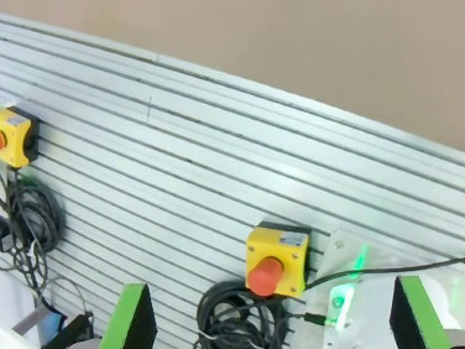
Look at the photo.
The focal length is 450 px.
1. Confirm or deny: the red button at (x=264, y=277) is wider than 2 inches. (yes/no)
no
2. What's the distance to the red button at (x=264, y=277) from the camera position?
520 millimeters
